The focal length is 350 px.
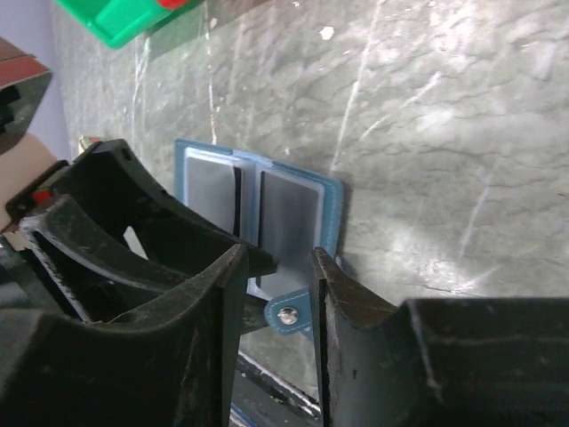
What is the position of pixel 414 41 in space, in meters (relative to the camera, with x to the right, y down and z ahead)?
(0.052, -0.072, 0.147)

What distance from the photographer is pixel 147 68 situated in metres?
0.34

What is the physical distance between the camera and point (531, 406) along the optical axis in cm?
2.9

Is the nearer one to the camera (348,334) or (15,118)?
(348,334)

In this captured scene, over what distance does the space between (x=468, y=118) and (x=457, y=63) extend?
0.072ft

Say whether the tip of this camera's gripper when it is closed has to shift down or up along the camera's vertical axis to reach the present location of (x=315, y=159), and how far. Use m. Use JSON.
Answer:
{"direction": "up", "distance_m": 0.046}

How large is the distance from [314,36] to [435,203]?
0.11 meters

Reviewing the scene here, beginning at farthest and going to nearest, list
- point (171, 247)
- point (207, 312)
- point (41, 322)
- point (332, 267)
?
point (171, 247), point (332, 267), point (207, 312), point (41, 322)

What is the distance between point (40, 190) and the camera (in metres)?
0.15

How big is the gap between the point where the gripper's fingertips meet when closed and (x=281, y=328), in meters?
0.05

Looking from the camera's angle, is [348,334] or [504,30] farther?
[504,30]

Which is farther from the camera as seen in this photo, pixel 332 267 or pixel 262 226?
pixel 262 226

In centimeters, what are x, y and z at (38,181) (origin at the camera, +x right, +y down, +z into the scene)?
(-11.6, -1.3, 15.9)

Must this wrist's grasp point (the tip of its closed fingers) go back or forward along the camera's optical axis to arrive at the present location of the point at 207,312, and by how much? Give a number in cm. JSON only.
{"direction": "back", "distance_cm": 6.1}

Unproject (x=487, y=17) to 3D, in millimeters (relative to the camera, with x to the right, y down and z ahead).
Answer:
(72, -70, 126)

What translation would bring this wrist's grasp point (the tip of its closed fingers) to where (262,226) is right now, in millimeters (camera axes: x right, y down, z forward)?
(-16, -7, 84)

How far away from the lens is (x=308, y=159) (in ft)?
0.67

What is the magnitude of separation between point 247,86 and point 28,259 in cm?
15.8

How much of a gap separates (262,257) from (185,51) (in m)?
0.18

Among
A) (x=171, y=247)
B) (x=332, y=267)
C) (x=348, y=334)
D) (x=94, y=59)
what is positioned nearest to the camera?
(x=348, y=334)

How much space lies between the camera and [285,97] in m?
0.21

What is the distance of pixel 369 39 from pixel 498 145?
0.08 meters

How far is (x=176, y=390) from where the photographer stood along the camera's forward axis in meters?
0.07

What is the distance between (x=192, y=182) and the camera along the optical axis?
0.28 m

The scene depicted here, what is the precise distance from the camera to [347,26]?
6.69 inches

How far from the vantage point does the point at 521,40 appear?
120 millimetres

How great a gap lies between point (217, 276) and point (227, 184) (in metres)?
0.14
